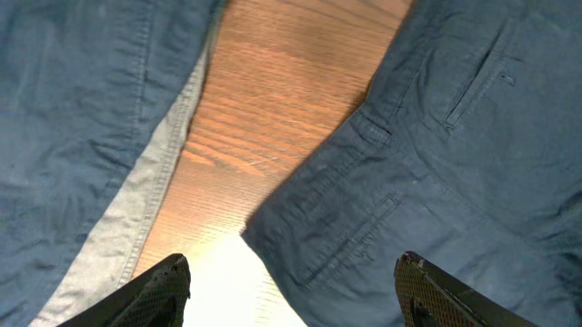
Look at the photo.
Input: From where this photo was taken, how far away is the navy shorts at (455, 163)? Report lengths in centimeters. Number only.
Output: 33.5
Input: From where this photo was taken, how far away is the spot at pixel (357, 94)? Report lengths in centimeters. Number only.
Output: 33.9
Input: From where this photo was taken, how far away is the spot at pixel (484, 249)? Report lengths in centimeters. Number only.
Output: 34.4
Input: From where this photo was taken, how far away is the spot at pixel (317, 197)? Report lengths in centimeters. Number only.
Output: 34.2
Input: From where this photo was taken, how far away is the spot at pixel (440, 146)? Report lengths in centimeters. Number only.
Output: 33.3
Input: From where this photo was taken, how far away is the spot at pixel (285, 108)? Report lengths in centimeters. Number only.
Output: 34.0
